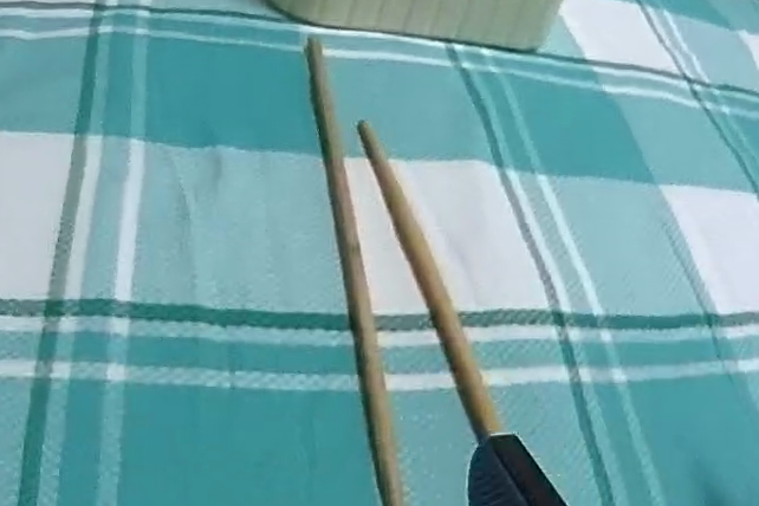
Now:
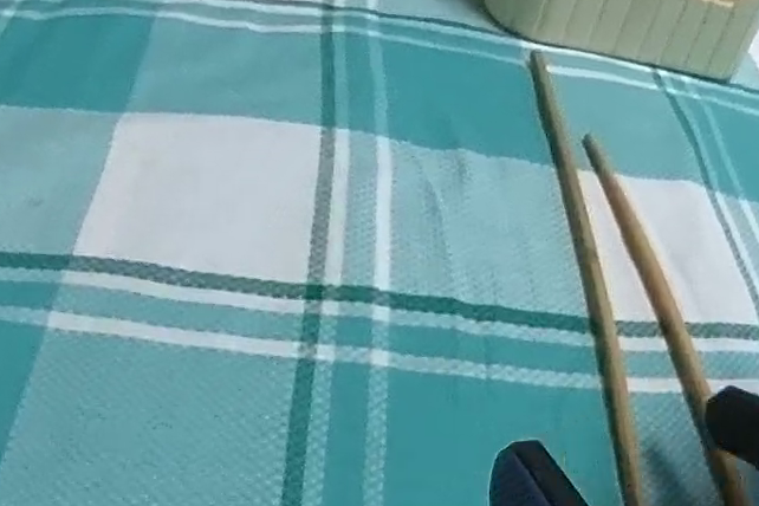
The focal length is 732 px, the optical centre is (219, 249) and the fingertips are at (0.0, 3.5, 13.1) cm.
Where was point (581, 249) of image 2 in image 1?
[343, 242]
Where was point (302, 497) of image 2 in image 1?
out of view
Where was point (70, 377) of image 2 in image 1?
out of view
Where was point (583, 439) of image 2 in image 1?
[337, 444]
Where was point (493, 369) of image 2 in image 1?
[238, 376]
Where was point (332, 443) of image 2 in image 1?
[66, 463]
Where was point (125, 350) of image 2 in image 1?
out of view
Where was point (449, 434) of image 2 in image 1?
[188, 447]
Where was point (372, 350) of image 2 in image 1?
[109, 365]
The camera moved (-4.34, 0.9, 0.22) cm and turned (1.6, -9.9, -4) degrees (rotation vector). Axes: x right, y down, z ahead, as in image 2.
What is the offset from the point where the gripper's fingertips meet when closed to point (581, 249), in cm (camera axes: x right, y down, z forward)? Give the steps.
Same point in image 1: (343, 242)
Lens distortion: too large to triangulate
Estimated depth ≈ 23.9 cm
Right of the camera ≈ 12.9 cm
Down from the camera ≈ 0.0 cm
From the fingertips = (right, down, depth) - fingertips = (12.9, 0.0, 23.9) - (0.0, 3.5, 13.1) = (12.9, -3.5, 10.8) cm
Between the fingers? no
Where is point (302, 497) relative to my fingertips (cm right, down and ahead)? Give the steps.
Same point in image 1: out of view, so can't triangulate
Estimated depth ≈ 18.2 cm
Right of the camera ≈ 2.1 cm
Down from the camera ≈ 6.4 cm
From the fingertips = (right, down, depth) - fingertips = (2.1, 6.4, 18.2) - (0.0, 3.5, 13.1) = (2.1, 2.9, 5.1) cm
Between the fingers? no
